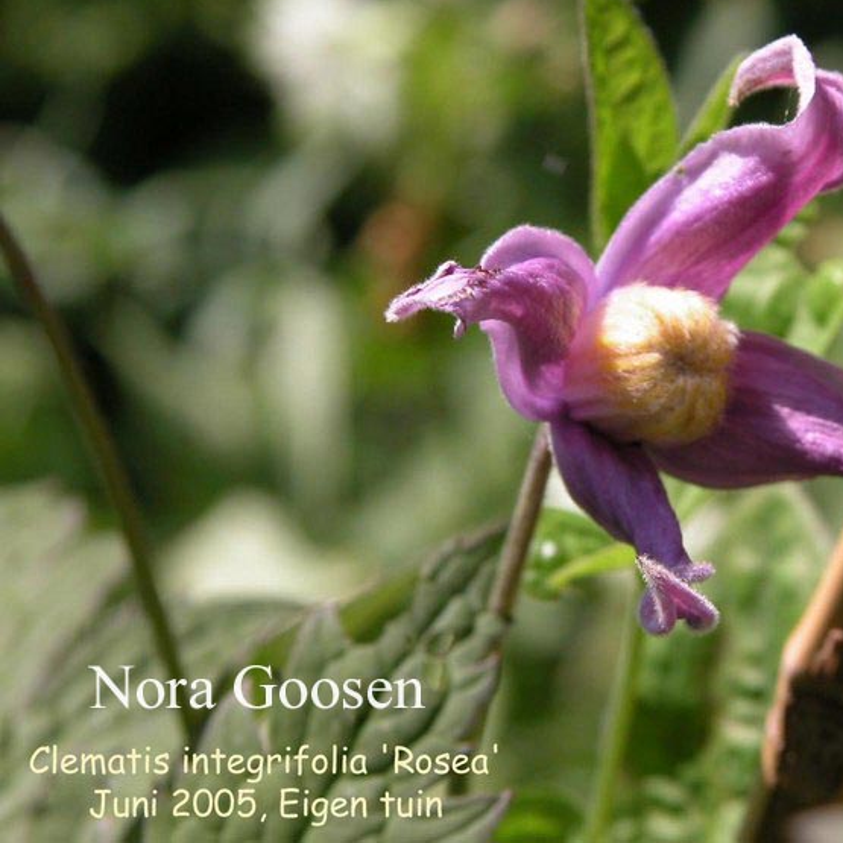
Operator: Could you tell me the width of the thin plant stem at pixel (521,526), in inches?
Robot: 0.1
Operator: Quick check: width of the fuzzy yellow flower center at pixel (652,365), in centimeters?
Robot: 1.4
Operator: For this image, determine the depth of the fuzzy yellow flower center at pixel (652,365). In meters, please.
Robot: 0.195
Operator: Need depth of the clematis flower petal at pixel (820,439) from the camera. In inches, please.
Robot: 7.8
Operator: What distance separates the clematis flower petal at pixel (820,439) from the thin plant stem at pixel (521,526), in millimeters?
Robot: 29
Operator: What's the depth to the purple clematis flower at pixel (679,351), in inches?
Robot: 7.7
